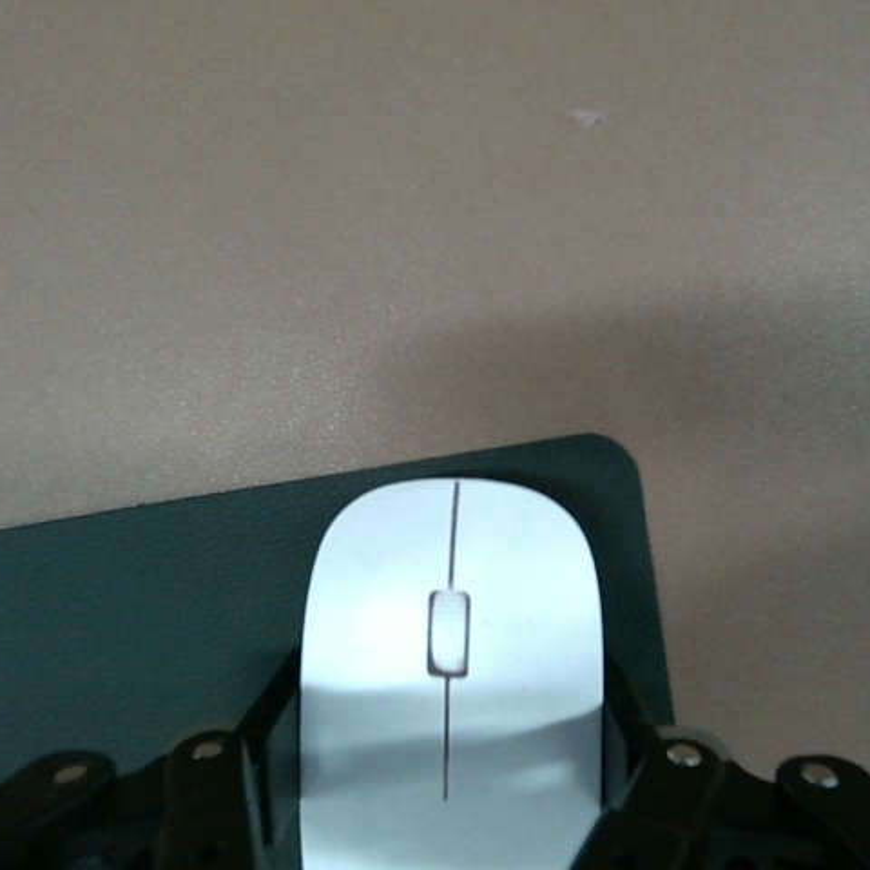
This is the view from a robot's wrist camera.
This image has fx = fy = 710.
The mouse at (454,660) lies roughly 1.7 in from the fingertips.
